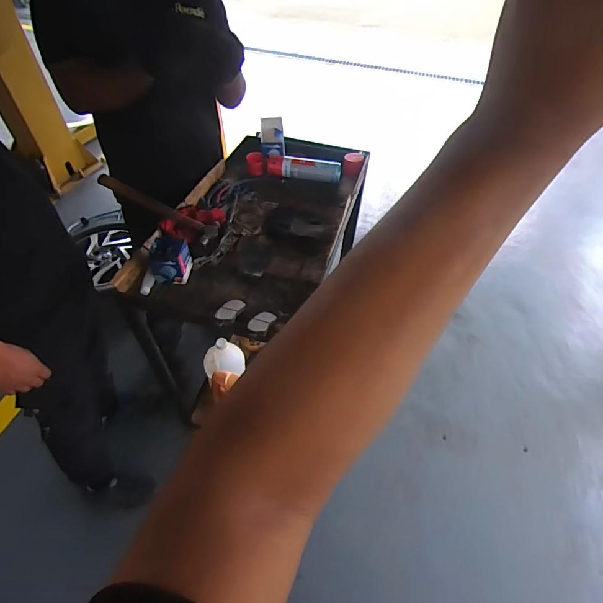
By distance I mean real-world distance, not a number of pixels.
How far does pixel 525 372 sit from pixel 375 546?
0.979 meters

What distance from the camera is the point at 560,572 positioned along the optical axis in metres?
1.169

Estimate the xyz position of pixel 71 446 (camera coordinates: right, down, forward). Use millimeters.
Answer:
(-657, 415, 1073)

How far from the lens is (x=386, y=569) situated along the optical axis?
1.156 metres

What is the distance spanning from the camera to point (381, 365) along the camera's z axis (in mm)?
190

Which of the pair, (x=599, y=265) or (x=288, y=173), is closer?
(x=288, y=173)

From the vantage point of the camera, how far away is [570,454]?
1.370m

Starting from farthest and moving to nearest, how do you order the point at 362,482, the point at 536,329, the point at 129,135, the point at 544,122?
the point at 536,329 → the point at 362,482 → the point at 129,135 → the point at 544,122

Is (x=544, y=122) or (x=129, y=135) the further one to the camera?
(x=129, y=135)

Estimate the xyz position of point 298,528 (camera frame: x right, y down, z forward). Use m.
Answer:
(-0.001, 0.121, 0.197)

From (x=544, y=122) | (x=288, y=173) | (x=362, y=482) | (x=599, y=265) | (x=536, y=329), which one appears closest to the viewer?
(x=544, y=122)

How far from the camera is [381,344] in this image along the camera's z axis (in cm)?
18.6

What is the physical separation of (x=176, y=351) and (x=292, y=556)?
146.6cm

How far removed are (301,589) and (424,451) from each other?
24.26 inches

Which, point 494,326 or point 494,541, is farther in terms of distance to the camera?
point 494,326

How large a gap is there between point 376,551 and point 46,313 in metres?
1.185

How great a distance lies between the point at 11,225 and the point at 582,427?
1953 millimetres

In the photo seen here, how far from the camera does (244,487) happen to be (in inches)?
7.29

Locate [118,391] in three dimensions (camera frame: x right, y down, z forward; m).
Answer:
(-0.625, 0.308, 1.276)

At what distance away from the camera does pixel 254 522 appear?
181 mm

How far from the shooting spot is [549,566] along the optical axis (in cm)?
118.2

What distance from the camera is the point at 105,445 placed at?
1215 millimetres

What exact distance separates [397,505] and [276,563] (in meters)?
1.283
